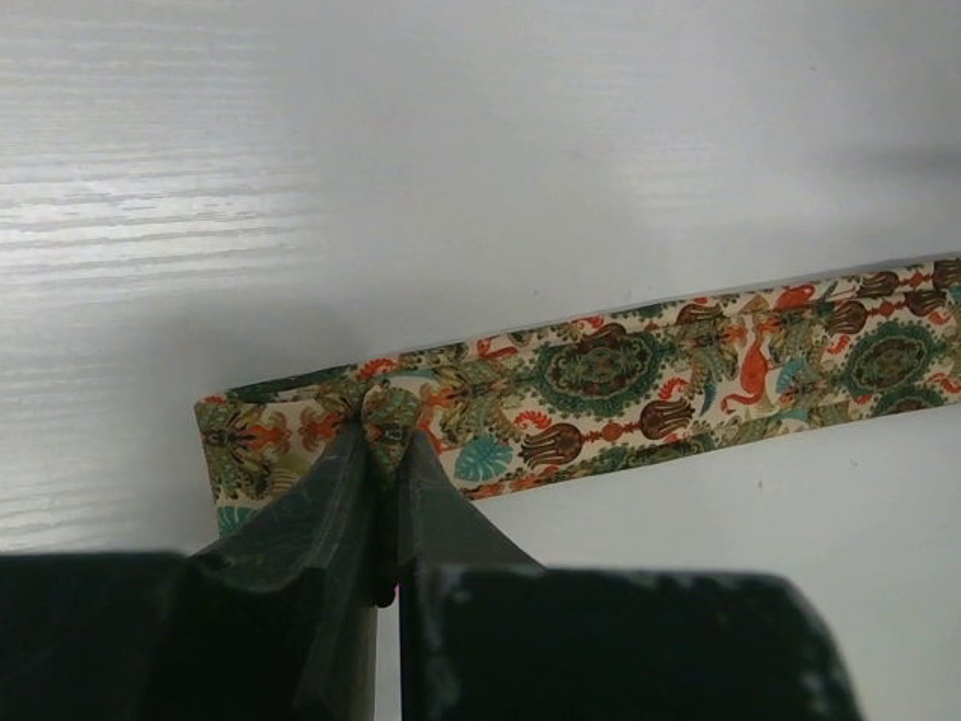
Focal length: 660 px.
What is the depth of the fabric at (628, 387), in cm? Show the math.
Actual size: about 4.7 cm
Edge pixels: (614, 313), (644, 464)
Size in pixels = sqrt((644 - 614)^2 + (464 - 313)^2) = 154 px
Depth = focal length * actual size / size in pixels = 660 * 4.7 / 154 = 20.1 cm
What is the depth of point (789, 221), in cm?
22.0
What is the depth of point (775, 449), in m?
0.226
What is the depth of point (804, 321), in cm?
20.7
